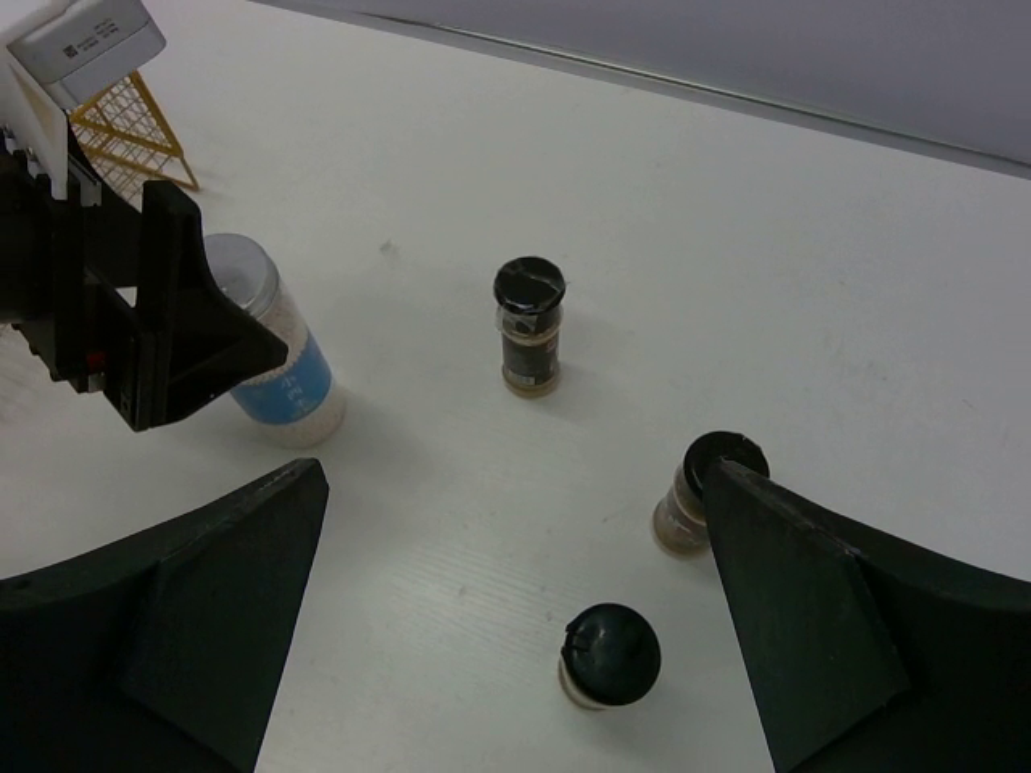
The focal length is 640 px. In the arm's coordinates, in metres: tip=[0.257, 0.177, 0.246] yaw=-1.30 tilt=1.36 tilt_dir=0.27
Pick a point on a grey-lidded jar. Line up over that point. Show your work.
Grey-lidded jar: at (298, 403)
Spot straight below the gripper: (526, 629)
Error right in the picture ≈ -0.135 m
Error up in the picture ≈ 0.120 m
Picture right, in the arm's axes = (cos(yaw), sin(yaw)) = (cos(-1.30), sin(-1.30)) = (0.267, -0.964)
Picture up, in the arm's axes = (-sin(yaw), cos(yaw)) = (0.964, 0.267)
Move = error right × picture right + error up × picture up = -0.135 × (0.267, -0.964) + 0.120 × (0.964, 0.267) = (0.080, 0.162) m
New position = tip + move = (0.257, 0.177) + (0.080, 0.162) = (0.337, 0.339) m
Length of the move = √(0.080² + 0.162²) = 0.181 m
Lined up to begin with (within 0.02 m)? 0.181 ≥ 0.02, so no
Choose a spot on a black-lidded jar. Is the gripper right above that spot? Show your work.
Black-lidded jar: at (527, 282)
Spot straight below the gripper: (526, 629)
Error right in the picture ≈ 0.004 m
Error up in the picture ≈ 0.168 m
Picture right, in the arm's axes = (cos(yaw), sin(yaw)) = (cos(-1.30), sin(-1.30)) = (0.267, -0.964)
Picture up, in the arm's axes = (-sin(yaw), cos(yaw)) = (0.964, 0.267)
Move = error right × picture right + error up × picture up = 0.004 × (0.267, -0.964) + 0.168 × (0.964, 0.267) = (0.163, 0.041) m
New position = tip + move = (0.257, 0.177) + (0.163, 0.041) = (0.420, 0.218) m
Length of the move = √(0.163² + 0.041²) = 0.168 m
Lined up (within 0.02 m)? 0.168 ≥ 0.02, so no
